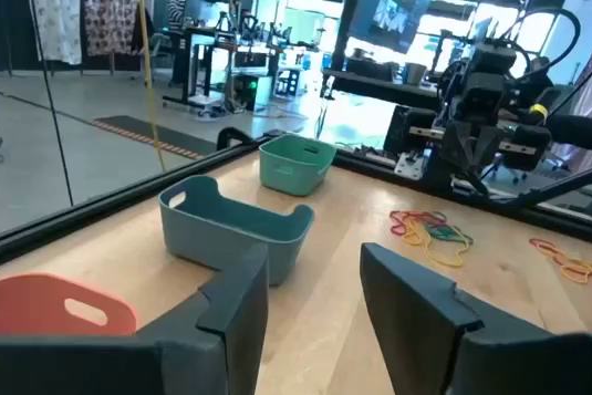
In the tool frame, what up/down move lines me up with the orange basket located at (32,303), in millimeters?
In the end effector's frame, the vertical correction needed to align with the orange basket located at (32,303) is 85 mm down.
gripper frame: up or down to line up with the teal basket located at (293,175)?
In the gripper frame, the vertical direction toward the teal basket located at (293,175) is down.
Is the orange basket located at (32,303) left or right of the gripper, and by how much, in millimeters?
The side offset from the fingertips to the orange basket located at (32,303) works out to 172 mm left.
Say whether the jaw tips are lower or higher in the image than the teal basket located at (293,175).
The jaw tips are lower in the image.
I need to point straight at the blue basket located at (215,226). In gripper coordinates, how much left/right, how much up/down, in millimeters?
The in-plane displacement from the gripper axis to the blue basket located at (215,226) amounts to 71 mm left and 77 mm down.
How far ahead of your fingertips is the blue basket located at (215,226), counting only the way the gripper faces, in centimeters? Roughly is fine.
The forward offset of the blue basket located at (215,226) from the gripper's fingertips along the approach axis is 21 cm.
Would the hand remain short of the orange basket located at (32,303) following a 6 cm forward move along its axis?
Yes
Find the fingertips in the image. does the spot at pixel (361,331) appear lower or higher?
The spot at pixel (361,331) is lower in the image.
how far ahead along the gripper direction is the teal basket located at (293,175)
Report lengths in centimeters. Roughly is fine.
Along the tool axis, the teal basket located at (293,175) sits beyond the tool tip by 44 cm.
